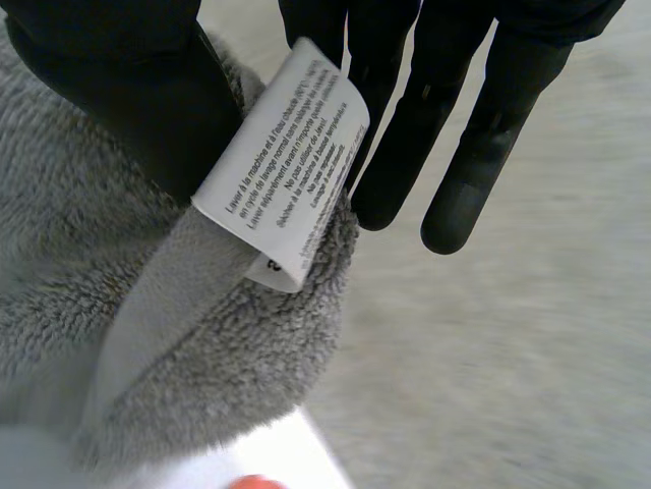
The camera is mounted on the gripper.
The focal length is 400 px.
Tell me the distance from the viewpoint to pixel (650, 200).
45.3 cm
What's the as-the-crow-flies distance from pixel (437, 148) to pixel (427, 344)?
25.5 cm
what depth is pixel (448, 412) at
52.5 cm
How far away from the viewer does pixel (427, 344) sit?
52.7 cm
